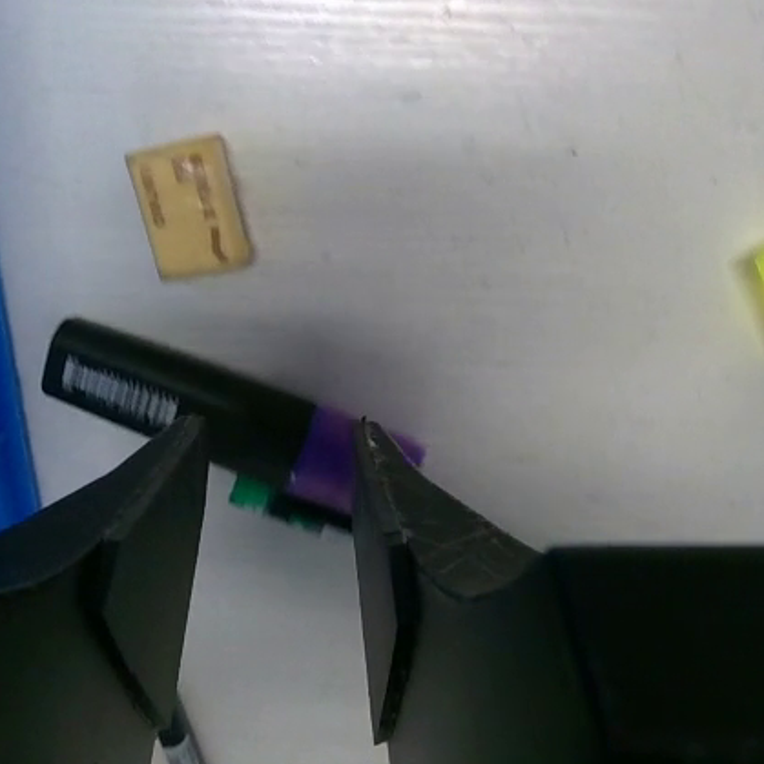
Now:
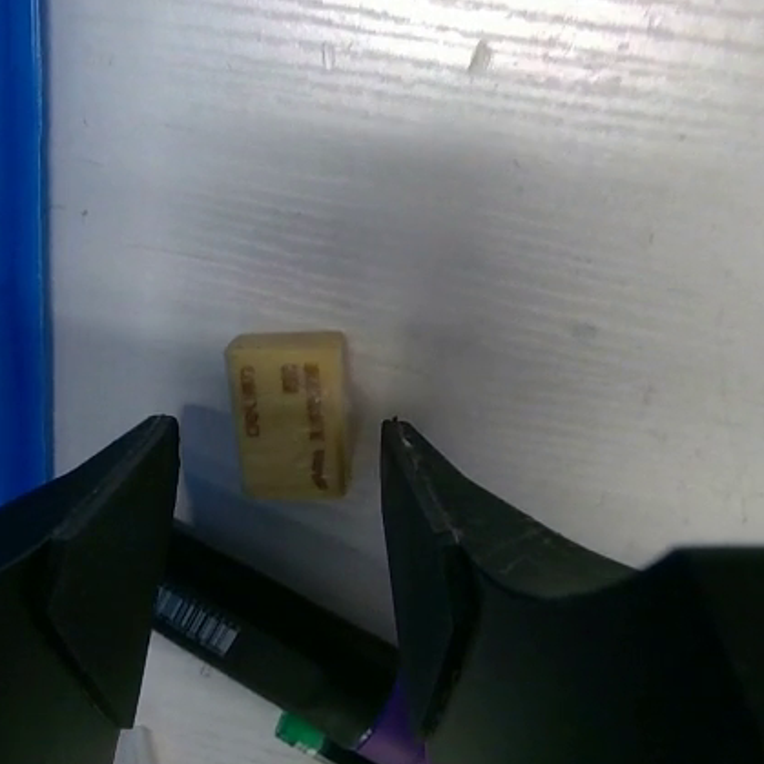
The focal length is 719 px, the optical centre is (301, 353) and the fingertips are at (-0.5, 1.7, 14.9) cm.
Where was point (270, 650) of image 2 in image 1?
[203, 403]
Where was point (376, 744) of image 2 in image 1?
[306, 484]
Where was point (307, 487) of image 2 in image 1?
[210, 264]
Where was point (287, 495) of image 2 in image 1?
[195, 274]
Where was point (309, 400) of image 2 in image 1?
[198, 184]
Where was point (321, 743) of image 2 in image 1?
[266, 499]
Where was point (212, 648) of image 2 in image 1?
[158, 419]
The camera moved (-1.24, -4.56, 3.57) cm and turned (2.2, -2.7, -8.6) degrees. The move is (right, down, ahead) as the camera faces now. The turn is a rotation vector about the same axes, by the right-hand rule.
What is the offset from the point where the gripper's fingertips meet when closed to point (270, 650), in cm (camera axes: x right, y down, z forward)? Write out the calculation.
In image 1: (203, 403)
Lens distortion: small
Without the rotation = (203, 403) rotated by (-2.2, 2.7, 8.6) degrees = (229, 418)
Disparity in y = 418 − 650 = -232 px
Pixels from centre = 418 − 353 = 65 px
Depth = (focal length × move down − pixels from centre × move ahead) ÷ disparity = (719 × (-4.56) − 65 × 3.57) ÷ (-232) = (-3278.64 − 232.05) ÷ (-232) = -3510.69 ÷ (-232) = 15.1 cm
Right of the camera = (x − centre x) × depth ÷ focal length = (270 − 301) × 15.1 ÷ 719 = -0.7 cm
Down from the camera = (y − centre y) × depth ÷ focal length = (650 − 353) × 15.1 ÷ 719 = 6.2 cm
From the fingertips = (right, down, depth) − fingertips = (-0.7, 6.2, 15.1) − (-0.5, 1.7, 14.9) = (-0.2, 4.5, 0.2) cm
If I closed now, would that point be between the fingertips? no
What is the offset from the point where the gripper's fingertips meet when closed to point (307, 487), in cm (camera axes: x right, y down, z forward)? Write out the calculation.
In image 1: (210, 264)
Lens distortion: small
Without the rotation = (210, 264) rotated by (-2.2, 2.7, 8.6) degrees = (257, 282)
Disparity in y = 282 − 487 = -205 px
Pixels from centre = 282 − 353 = -71 px
Depth = (focal length × move down − pixels from centre × move ahead) ÷ disparity = (719 × (-4.56) − (-71) × 3.57) ÷ (-205) = (-3278.64 − (-253.47)) ÷ (-205) = -3025.17 ÷ (-205) = 14.8 cm
Right of the camera = (x − centre x) × depth ÷ focal length = (307 − 301) × 14.8 ÷ 719 = 0.1 cm
Down from the camera = (y − centre y) × depth ÷ focal length = (487 − 353) × 14.8 ÷ 719 = 2.8 cm
From the fingertips = (right, down, depth) − fingertips = (0.1, 2.8, 14.8) − (-0.5, 1.7, 14.9) = (0.6, 1.1, -0.1) cm
If I closed now, would that point be between the fingertips? yes
